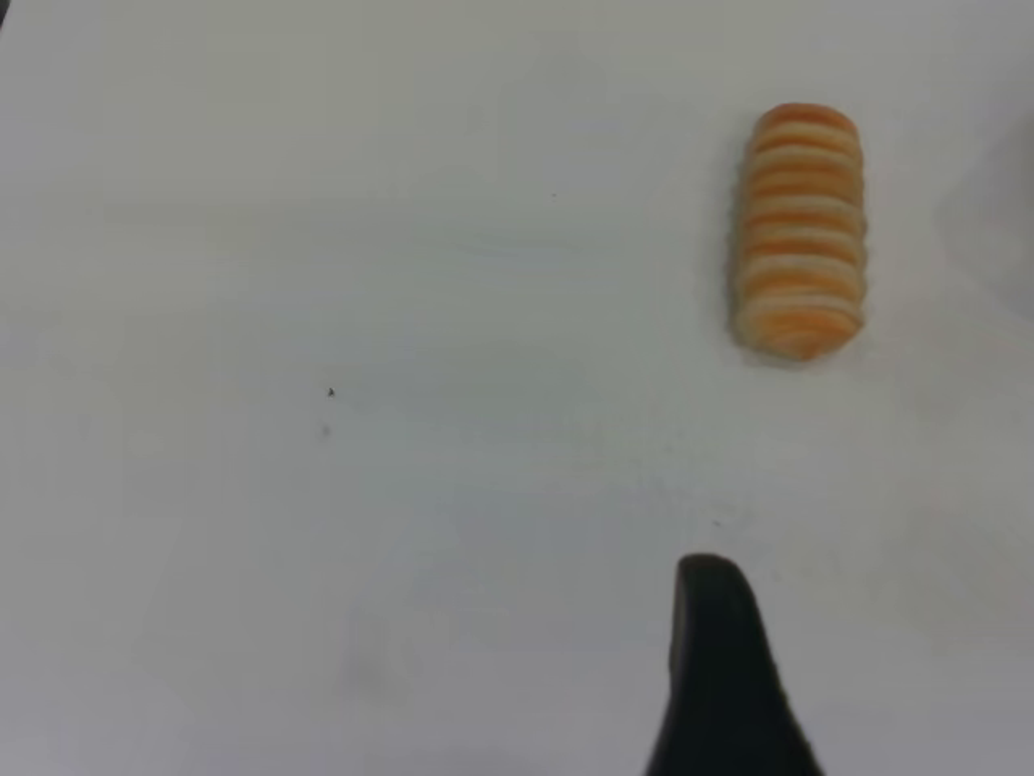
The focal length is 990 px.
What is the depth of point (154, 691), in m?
0.420
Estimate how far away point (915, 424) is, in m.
0.493
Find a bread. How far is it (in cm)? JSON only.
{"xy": [802, 227], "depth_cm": 48.9}
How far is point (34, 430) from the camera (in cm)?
46.3
